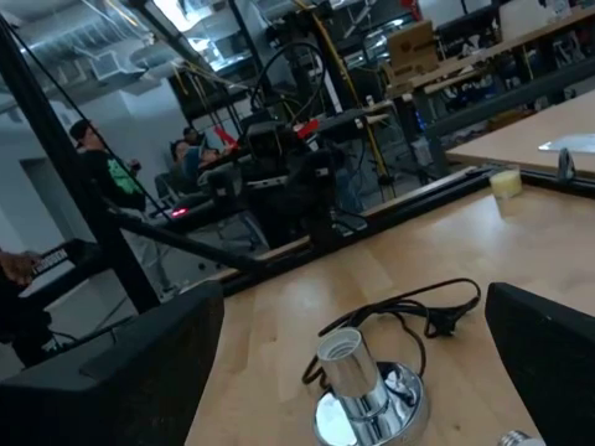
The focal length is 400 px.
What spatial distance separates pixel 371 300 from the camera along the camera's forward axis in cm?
50.8

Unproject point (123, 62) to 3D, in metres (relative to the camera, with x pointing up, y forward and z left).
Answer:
(1.598, 4.081, 1.728)

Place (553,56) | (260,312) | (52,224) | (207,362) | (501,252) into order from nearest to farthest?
(207,362)
(501,252)
(260,312)
(553,56)
(52,224)

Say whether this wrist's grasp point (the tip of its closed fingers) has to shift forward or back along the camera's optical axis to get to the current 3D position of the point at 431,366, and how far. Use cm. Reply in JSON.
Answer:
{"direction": "forward", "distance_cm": 24.8}

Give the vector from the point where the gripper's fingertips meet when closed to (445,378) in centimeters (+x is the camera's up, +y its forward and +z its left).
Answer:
(-11.5, 22.8, -11.1)

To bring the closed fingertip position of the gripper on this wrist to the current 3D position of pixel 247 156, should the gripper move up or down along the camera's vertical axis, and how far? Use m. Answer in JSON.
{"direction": "up", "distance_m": 0.125}

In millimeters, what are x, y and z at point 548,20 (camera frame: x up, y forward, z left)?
(968, 1839, -1198)

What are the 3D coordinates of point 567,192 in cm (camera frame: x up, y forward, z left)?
(4.3, 54.6, -38.2)

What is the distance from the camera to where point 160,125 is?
4401 mm

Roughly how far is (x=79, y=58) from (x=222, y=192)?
4.21m

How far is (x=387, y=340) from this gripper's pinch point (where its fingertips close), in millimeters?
339

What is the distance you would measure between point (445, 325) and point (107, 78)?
4531 millimetres

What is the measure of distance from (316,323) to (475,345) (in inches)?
8.19

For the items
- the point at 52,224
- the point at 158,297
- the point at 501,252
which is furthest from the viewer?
the point at 52,224

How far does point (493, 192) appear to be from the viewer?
63.4cm

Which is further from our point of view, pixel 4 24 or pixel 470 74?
pixel 470 74

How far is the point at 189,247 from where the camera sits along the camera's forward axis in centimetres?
70.8

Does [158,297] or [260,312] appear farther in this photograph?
[158,297]

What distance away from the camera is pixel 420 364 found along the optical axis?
364 millimetres

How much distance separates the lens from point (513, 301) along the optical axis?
9.1 cm

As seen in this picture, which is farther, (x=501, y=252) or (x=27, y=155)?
(x=27, y=155)

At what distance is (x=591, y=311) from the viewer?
0.33 m

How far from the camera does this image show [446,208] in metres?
0.69

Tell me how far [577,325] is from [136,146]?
185.42 inches

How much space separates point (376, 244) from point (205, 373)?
1.960 ft

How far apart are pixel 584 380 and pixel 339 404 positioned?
0.30m

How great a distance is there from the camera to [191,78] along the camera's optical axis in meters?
4.25
